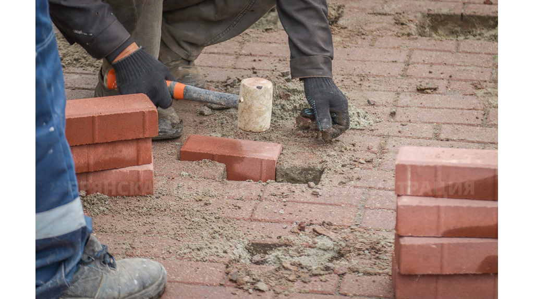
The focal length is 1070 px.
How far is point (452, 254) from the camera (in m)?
3.838
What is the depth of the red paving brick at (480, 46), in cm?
965.6
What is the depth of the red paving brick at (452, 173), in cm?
373.6
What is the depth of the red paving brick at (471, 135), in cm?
691.8
